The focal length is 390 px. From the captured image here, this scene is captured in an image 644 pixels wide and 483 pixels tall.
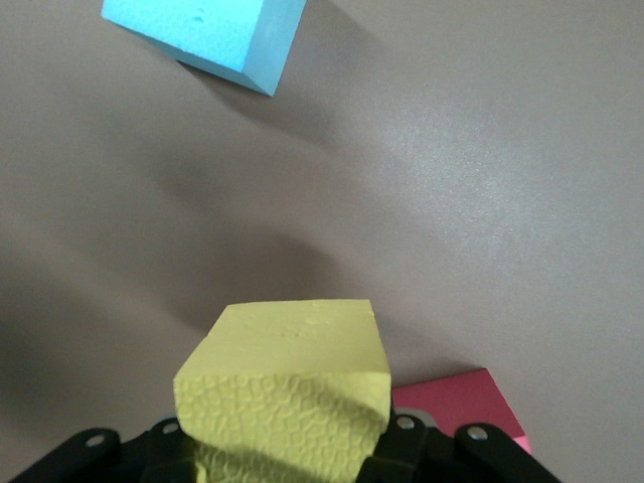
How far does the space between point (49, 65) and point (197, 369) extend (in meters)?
0.200

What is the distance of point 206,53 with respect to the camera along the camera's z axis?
0.485 feet

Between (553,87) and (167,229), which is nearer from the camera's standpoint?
(553,87)

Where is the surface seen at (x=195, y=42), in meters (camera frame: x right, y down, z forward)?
(-0.049, -0.076, 0.147)

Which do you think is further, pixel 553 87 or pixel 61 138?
pixel 61 138

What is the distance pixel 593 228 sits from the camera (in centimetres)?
20.7

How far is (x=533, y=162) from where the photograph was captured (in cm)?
20.3

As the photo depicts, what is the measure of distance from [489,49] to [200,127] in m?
0.155

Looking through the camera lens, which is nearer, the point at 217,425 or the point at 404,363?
the point at 217,425

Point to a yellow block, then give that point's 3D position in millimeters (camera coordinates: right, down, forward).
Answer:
(286, 387), at (-11, 42, 112)

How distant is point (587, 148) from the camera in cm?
19.9

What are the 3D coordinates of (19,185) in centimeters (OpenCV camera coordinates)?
(-17.9, -3.4, 22.7)

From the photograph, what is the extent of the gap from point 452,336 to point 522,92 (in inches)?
5.39

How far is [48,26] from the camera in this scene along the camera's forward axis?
0.207m

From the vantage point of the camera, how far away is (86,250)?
23.2cm

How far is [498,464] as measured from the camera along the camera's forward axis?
0.094 metres

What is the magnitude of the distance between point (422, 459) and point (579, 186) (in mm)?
173

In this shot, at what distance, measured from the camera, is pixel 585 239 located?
0.685ft
